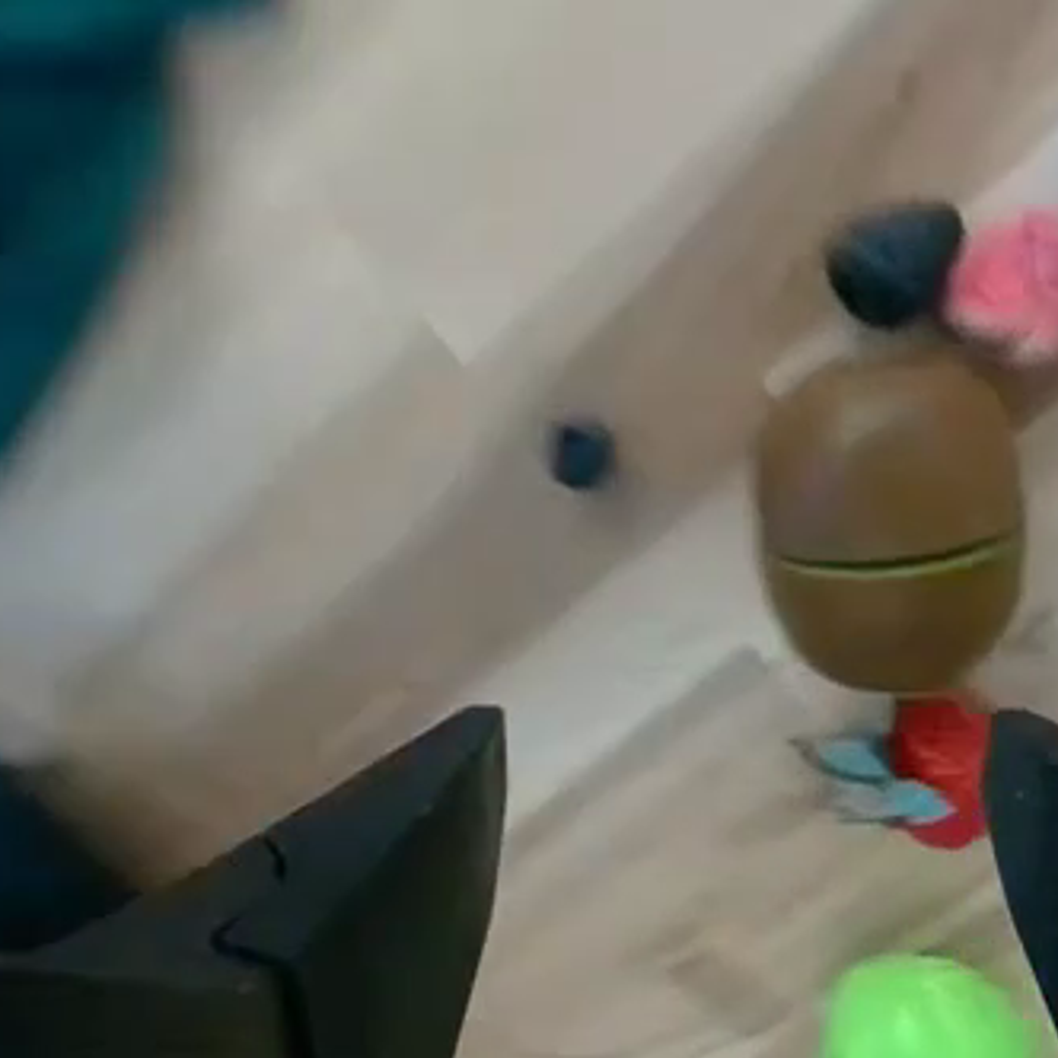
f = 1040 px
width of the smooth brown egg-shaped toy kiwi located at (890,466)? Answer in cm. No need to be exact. 5 cm
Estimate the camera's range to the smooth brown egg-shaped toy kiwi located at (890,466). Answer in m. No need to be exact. I'd say 0.18 m.
